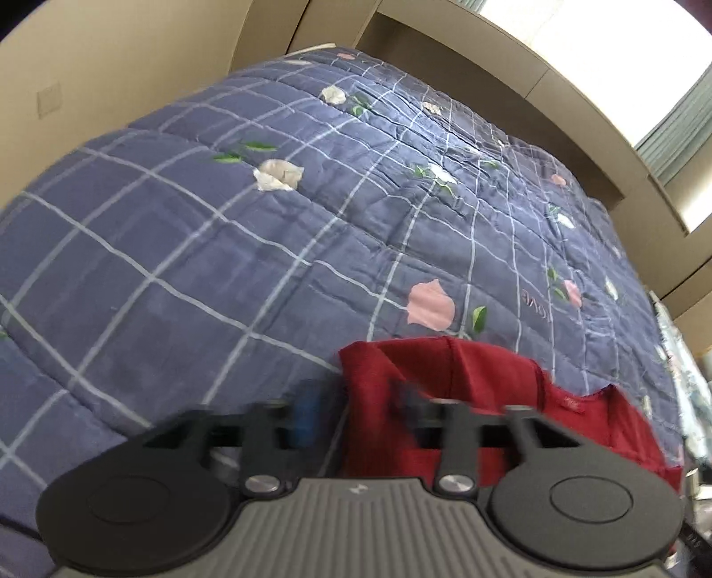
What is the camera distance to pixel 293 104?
34.6 centimetres

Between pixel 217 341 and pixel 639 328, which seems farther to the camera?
pixel 639 328

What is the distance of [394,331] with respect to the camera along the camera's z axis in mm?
222

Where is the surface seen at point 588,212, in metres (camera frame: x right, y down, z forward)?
(0.587, -0.248, 0.675)

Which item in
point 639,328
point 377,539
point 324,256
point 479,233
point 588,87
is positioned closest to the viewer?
point 377,539

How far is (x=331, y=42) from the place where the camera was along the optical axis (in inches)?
41.23

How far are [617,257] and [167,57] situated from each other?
1.589 meters

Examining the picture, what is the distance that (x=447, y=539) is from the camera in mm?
45

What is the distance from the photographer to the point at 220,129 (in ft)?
0.867

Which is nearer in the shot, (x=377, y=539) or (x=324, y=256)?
(x=377, y=539)

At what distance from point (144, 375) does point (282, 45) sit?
1.548m

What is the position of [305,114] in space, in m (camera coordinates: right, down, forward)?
(-0.065, -0.233, 0.342)

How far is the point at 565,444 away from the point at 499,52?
142.4cm

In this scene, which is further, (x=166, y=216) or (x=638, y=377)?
(x=638, y=377)

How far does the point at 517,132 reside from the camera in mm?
1350

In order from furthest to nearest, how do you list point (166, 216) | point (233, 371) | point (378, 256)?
1. point (378, 256)
2. point (166, 216)
3. point (233, 371)

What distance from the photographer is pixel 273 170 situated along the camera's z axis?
0.854 feet

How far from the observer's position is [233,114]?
0.940 ft

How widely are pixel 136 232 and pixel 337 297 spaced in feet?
0.462

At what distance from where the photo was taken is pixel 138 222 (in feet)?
0.572

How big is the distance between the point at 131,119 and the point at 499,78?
1424 mm

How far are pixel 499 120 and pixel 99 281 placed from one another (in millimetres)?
1731

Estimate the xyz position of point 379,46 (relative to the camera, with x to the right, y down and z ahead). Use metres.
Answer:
(0.097, -1.273, 1.233)
